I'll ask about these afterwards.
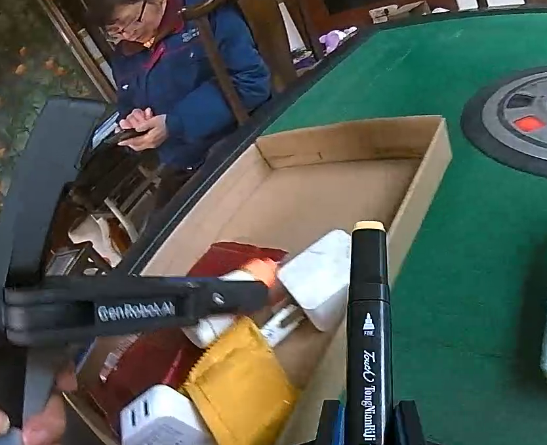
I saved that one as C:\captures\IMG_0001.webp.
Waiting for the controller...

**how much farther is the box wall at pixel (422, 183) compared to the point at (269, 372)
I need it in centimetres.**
approx. 4.2 cm

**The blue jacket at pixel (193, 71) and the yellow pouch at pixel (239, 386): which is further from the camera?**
the blue jacket

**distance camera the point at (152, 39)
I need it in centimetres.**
approx. 97.7 cm

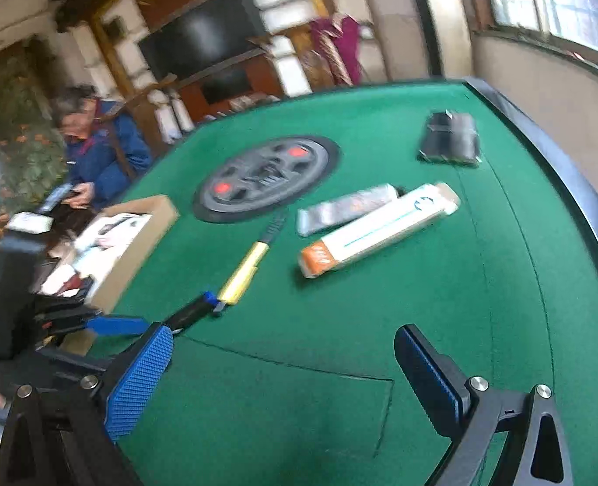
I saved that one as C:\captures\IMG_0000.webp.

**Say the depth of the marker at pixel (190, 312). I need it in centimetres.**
approx. 21.0 cm

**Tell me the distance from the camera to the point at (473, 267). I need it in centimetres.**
approx. 17.1 cm

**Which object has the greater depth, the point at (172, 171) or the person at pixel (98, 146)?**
the person at pixel (98, 146)

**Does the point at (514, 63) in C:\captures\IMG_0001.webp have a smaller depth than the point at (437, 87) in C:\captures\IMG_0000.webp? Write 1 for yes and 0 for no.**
1

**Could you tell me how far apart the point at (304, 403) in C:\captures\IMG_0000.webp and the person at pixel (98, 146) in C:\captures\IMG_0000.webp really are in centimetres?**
approx. 119.3 cm

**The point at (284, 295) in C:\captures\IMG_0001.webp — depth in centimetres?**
approx. 24.6 cm

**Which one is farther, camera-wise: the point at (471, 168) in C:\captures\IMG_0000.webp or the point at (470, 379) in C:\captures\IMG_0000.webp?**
the point at (471, 168) in C:\captures\IMG_0000.webp

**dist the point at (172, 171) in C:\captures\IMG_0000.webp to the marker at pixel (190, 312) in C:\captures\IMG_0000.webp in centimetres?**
approx. 44.8 cm

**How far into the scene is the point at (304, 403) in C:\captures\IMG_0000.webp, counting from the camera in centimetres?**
approx. 14.2 cm

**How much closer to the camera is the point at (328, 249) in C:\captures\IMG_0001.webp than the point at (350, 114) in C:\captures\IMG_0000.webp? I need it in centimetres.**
22.8 cm

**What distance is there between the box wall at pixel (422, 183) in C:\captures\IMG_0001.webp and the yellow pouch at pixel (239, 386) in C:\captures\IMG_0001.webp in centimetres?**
approx. 16.6 cm

